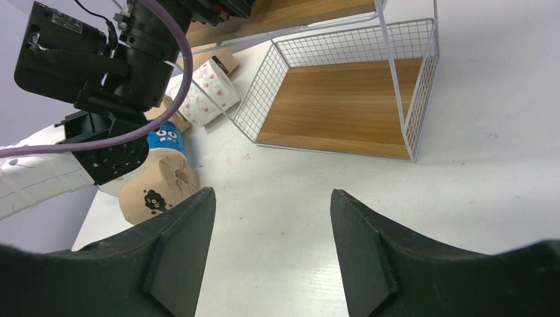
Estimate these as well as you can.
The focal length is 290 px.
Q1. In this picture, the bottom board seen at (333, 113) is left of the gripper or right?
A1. From what I can see, right.

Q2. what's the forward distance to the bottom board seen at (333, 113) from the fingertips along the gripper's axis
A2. 30.2 cm.

